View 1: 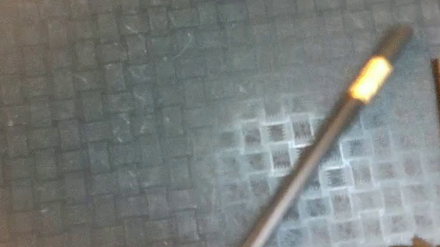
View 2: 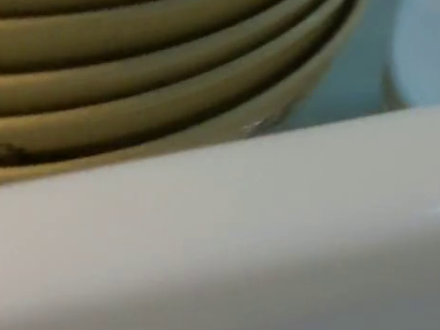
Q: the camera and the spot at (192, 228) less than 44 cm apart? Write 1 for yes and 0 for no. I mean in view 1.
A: 1
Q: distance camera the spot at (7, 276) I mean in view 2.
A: 14.9 cm
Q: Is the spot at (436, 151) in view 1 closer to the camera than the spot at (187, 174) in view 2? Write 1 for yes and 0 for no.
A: 0
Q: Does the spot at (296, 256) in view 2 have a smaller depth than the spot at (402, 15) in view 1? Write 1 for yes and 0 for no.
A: 1
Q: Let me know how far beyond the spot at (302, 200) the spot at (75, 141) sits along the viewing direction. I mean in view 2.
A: 10.0 cm
